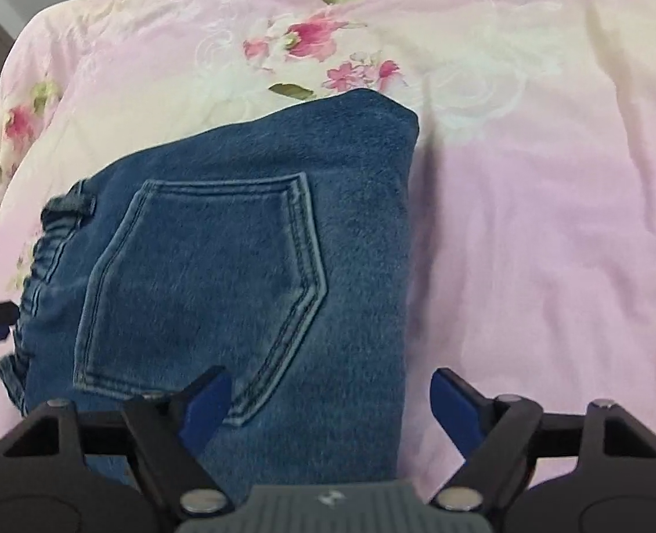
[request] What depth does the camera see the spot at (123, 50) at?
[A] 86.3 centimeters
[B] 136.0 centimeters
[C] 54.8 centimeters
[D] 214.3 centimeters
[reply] C
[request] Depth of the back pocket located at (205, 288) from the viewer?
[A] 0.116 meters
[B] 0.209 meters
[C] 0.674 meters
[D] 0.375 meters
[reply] B
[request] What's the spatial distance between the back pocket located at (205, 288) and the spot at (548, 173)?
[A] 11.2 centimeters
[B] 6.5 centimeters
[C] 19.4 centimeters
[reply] C
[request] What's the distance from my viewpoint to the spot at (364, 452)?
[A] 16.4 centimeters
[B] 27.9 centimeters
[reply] A
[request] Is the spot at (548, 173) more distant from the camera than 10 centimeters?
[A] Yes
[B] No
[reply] A
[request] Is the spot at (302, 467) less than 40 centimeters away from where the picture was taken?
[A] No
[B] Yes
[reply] B
